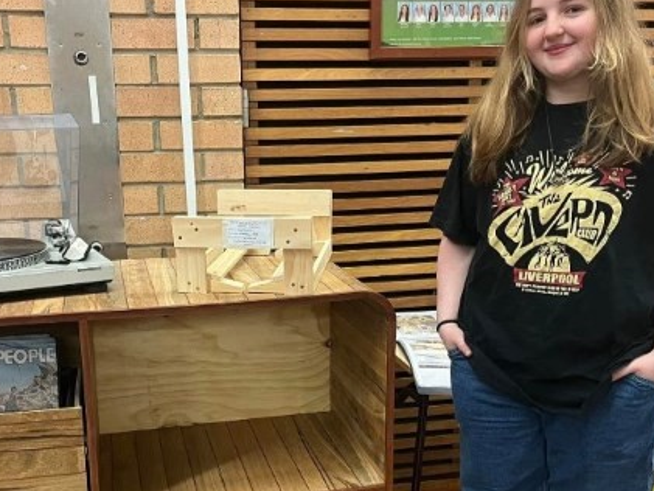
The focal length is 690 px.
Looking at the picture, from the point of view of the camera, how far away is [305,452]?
5.95 feet

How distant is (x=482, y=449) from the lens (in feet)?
4.82

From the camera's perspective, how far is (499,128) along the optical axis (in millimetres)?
1364

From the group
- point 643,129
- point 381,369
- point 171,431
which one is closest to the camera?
point 643,129

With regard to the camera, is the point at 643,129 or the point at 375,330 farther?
the point at 375,330

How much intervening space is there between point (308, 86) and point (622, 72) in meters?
1.04

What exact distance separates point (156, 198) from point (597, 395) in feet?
4.16

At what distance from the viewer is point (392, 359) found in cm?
156

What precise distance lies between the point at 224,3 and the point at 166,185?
54 centimetres

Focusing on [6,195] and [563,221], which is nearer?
[563,221]

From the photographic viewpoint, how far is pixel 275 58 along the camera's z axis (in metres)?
2.03

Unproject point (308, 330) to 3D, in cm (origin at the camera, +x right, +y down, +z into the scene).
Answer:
(-5, 24, 198)

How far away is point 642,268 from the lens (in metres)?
1.28

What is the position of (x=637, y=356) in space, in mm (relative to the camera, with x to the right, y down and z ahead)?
(568, 203, 1305)

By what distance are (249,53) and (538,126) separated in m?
0.97

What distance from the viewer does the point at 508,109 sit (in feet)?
4.48

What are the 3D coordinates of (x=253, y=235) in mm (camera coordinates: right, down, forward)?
(-152, -21, 1427)

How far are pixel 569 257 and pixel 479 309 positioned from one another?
8.3 inches

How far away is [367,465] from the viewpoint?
1.71 metres

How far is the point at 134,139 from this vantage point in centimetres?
194

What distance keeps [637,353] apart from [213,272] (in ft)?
2.84

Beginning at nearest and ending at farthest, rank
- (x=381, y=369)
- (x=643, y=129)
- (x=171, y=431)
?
(x=643, y=129) → (x=381, y=369) → (x=171, y=431)

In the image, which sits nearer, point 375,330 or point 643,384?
point 643,384
